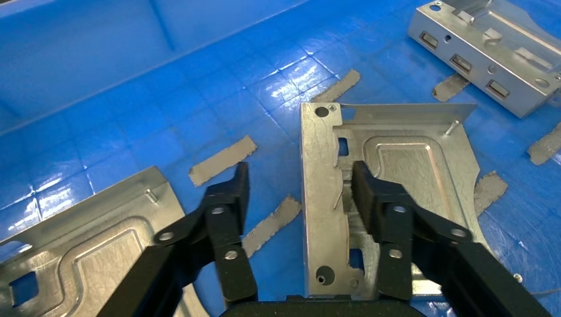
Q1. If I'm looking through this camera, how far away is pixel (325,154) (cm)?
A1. approx. 17.2 centimetres

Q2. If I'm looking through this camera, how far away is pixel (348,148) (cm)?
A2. approx. 21.8 centimetres

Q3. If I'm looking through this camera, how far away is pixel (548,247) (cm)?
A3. approx. 19.4 centimetres

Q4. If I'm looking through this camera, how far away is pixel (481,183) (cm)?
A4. approx. 21.6 centimetres

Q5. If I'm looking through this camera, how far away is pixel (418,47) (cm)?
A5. approx. 28.6 centimetres

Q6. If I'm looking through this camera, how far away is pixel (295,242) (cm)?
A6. approx. 20.0 centimetres

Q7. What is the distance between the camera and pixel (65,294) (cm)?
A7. approx. 18.2 centimetres

